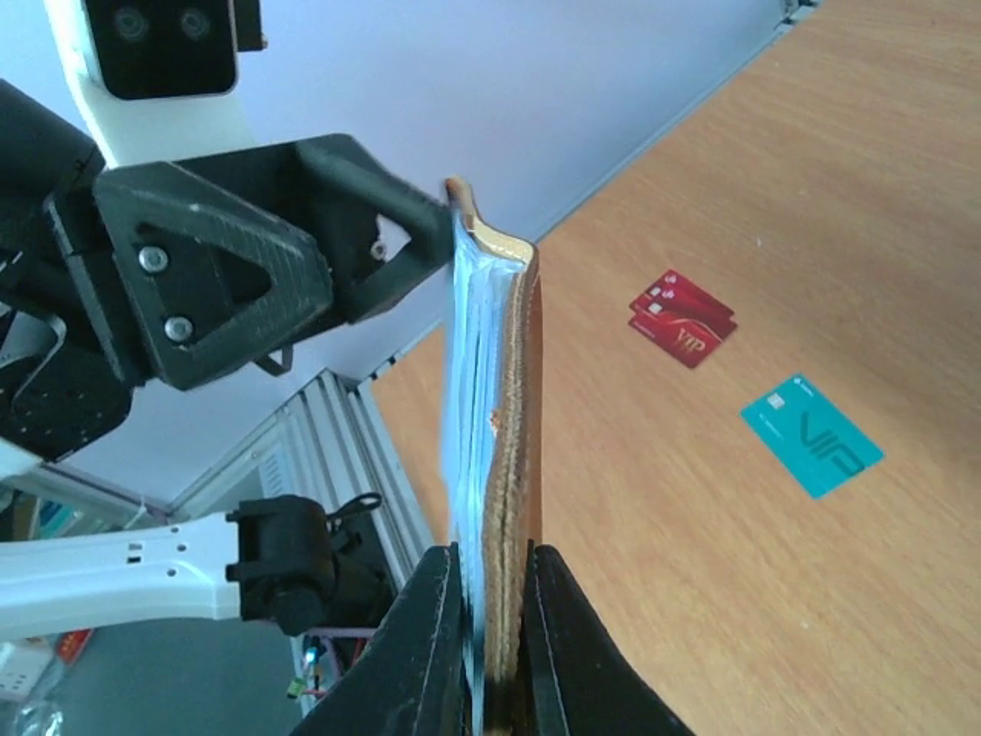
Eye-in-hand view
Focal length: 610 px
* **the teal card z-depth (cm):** 42.0
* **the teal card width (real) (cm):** 5.2
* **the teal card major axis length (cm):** 8.1
